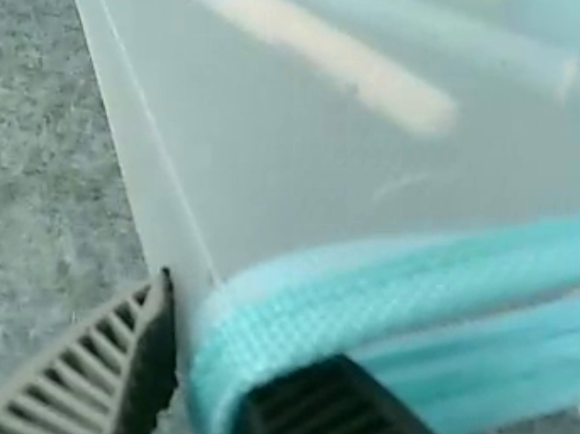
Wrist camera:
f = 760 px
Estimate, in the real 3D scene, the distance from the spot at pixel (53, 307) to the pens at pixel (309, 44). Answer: 9.4 centimetres.
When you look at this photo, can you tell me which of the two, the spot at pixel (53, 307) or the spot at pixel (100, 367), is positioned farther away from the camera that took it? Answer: The spot at pixel (53, 307).
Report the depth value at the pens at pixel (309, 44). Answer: 20.2 centimetres.
